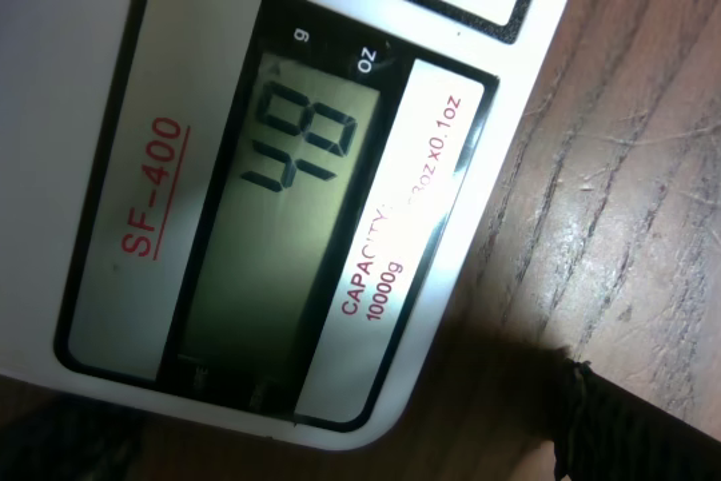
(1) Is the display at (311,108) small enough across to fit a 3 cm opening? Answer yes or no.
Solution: yes
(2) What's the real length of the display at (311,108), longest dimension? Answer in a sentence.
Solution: It comes to about 5.3 cm.
